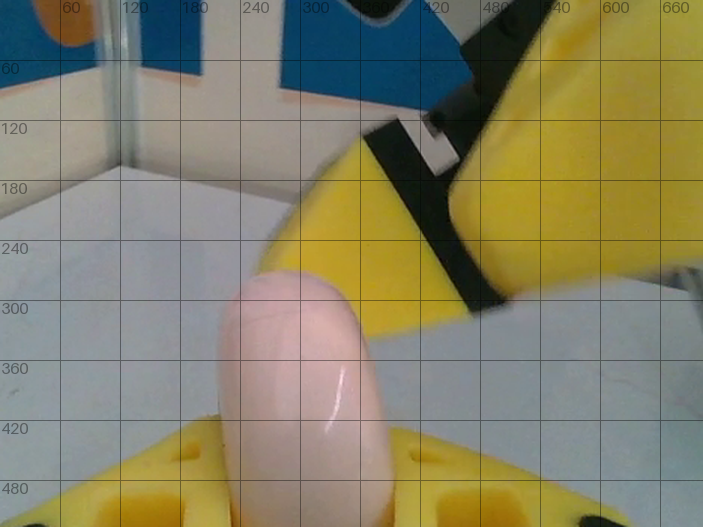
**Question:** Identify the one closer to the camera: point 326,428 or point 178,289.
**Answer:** point 326,428

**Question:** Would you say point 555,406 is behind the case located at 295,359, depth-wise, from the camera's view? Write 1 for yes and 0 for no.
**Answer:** 1

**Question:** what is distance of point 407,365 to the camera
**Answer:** 47 centimeters

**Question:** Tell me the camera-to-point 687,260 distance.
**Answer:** 6 centimeters

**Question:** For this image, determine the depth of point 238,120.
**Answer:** 77 centimeters

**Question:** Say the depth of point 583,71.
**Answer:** 6 centimeters

